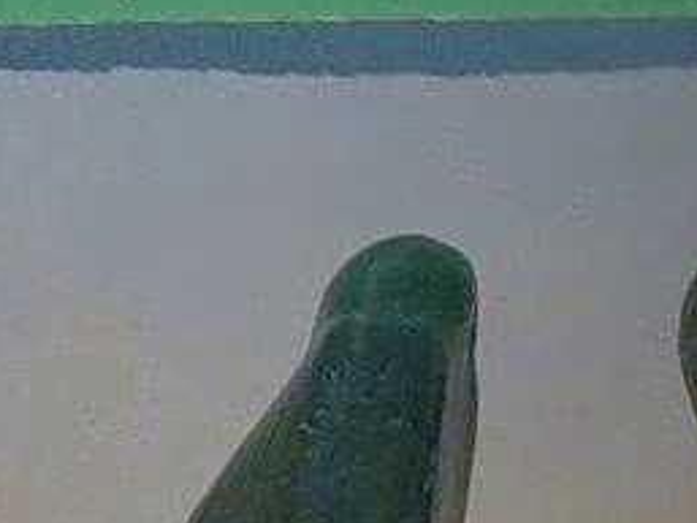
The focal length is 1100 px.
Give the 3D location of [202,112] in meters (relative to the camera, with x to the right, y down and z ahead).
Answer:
(-0.060, -0.062, 0.467)

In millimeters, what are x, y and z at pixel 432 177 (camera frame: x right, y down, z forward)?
(39, -37, 495)

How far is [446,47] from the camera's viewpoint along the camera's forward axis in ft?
1.484

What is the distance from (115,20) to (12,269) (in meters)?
0.142

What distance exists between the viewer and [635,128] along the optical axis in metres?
0.484

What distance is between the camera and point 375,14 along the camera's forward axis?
0.438 meters

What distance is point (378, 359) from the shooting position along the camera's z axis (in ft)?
0.249

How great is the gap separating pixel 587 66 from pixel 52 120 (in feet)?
0.734

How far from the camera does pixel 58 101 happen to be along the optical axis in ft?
1.513

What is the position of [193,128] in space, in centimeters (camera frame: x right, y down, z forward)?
(-6.4, -5.6, 47.2)

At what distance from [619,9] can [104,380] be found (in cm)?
31.1

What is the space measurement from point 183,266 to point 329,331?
17.48 inches

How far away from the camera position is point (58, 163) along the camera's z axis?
482 mm

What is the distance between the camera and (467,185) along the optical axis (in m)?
0.499

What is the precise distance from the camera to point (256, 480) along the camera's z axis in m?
0.068

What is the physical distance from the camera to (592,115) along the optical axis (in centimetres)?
47.7
